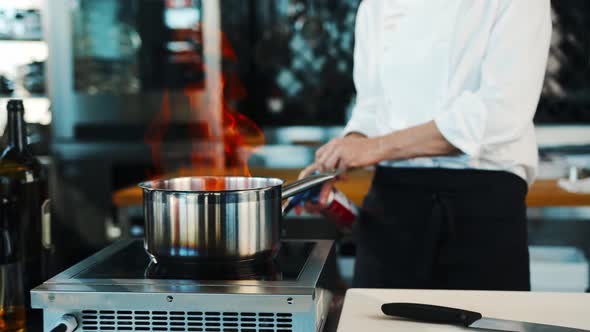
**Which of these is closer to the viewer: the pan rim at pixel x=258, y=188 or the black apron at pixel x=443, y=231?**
the pan rim

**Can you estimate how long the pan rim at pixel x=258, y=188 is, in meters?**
0.21 meters

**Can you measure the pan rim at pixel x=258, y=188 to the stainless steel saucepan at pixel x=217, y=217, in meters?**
0.07 meters

